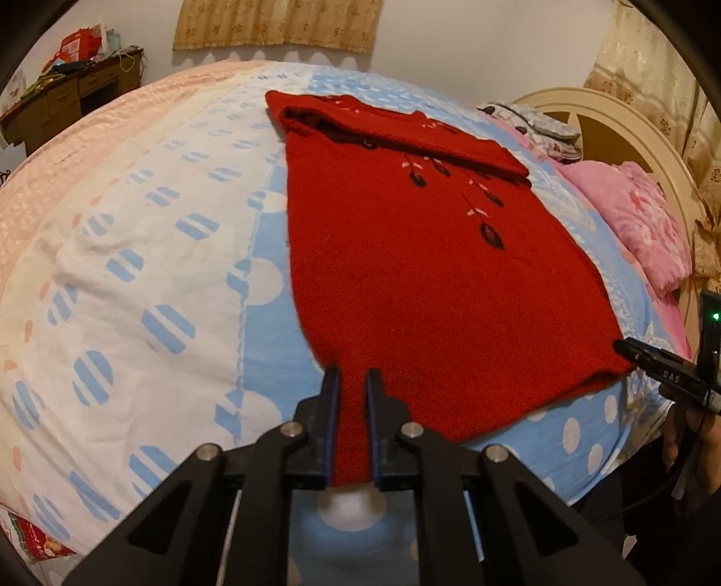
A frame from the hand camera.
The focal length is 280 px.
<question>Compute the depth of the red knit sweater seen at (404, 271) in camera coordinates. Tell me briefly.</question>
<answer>The red knit sweater seen at (404, 271) is at a depth of 15.5 centimetres.</answer>
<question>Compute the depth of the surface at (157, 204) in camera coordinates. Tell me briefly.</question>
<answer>The surface at (157, 204) is at a depth of 14.6 centimetres.</answer>
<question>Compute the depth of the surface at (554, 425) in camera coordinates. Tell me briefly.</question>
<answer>The surface at (554, 425) is at a depth of 12.7 centimetres.</answer>
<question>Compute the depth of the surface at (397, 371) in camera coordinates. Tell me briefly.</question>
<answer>The surface at (397, 371) is at a depth of 12.0 centimetres.</answer>
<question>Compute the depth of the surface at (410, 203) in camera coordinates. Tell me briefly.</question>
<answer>The surface at (410, 203) is at a depth of 20.1 centimetres.</answer>
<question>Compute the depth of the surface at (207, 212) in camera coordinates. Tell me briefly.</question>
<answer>The surface at (207, 212) is at a depth of 15.0 centimetres.</answer>
